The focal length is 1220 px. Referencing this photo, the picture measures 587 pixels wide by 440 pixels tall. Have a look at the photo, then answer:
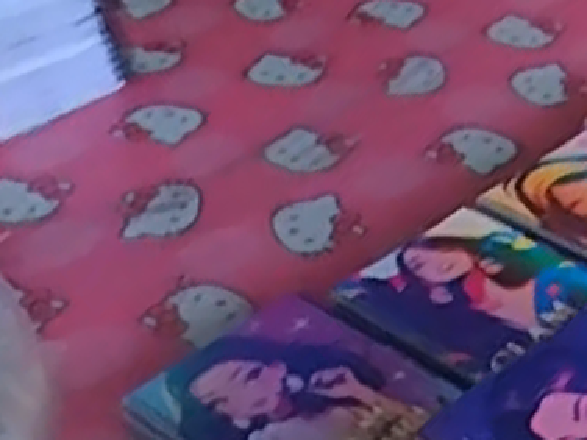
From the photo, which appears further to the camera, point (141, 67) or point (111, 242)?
point (141, 67)

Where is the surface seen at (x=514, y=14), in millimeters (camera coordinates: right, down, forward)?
(254, -237, 1400)

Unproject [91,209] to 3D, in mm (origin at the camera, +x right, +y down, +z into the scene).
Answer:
(-179, -8, 1126)

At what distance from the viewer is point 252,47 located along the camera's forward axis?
4.484 feet

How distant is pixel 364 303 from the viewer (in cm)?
89.9

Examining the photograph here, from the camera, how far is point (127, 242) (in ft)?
3.54

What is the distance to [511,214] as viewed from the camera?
3.173ft

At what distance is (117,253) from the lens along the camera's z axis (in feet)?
3.50

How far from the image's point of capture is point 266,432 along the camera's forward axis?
0.79 metres

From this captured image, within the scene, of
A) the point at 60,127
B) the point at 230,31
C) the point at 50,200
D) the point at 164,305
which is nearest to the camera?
the point at 164,305

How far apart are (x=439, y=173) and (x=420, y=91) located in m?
0.17

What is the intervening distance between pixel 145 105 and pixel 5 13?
0.17 metres

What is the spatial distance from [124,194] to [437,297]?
374mm

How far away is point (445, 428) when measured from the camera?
0.59 m

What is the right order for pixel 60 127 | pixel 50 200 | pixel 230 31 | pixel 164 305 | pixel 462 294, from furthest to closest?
1. pixel 230 31
2. pixel 60 127
3. pixel 50 200
4. pixel 164 305
5. pixel 462 294

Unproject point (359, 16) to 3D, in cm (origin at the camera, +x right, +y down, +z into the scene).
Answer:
(7.8, -23.7, 143.3)

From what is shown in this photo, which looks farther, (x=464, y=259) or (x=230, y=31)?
(x=230, y=31)

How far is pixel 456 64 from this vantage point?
4.274 feet

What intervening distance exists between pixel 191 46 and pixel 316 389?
65.8 centimetres

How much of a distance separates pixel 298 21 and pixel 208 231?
0.44 meters

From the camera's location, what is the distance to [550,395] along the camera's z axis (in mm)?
598

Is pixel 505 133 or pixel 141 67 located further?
pixel 141 67

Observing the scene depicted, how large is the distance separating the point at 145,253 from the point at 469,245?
0.936 feet
